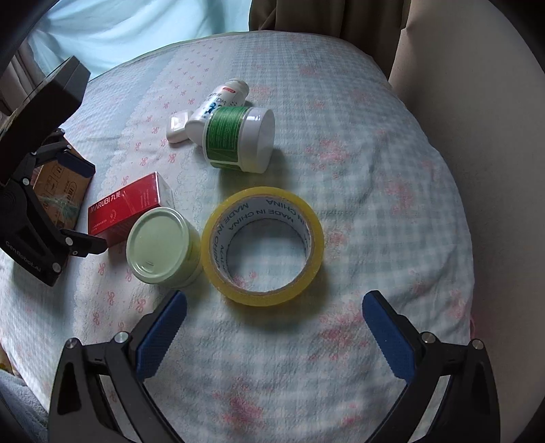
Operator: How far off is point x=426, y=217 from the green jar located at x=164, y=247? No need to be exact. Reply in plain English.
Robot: Approximately 11 inches.
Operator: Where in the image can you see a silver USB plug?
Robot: There isn't a silver USB plug in this view.
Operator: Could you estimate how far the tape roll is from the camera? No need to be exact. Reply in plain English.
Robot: The depth is 7 inches.
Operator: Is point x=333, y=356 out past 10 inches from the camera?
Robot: no
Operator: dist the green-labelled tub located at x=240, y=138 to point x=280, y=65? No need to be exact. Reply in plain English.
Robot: Just about 11 inches.
